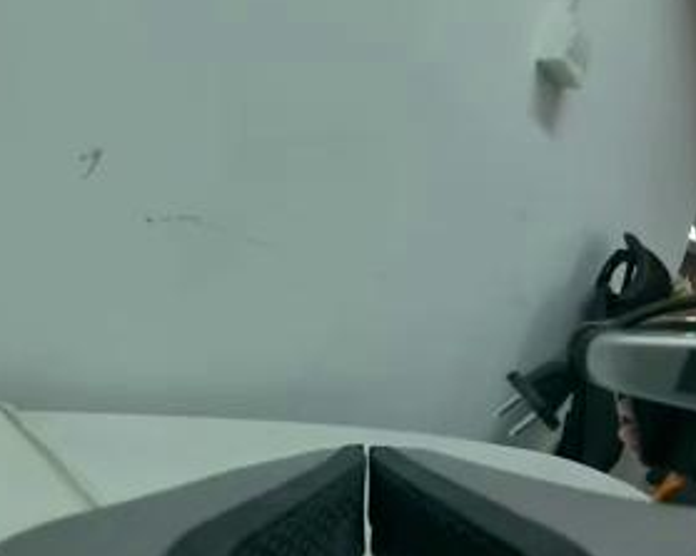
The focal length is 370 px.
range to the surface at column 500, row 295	0.626 m
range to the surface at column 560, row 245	0.699 m
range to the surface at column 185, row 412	0.372 m
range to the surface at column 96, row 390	0.314 m
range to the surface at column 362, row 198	0.406 m
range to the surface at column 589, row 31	0.536 m
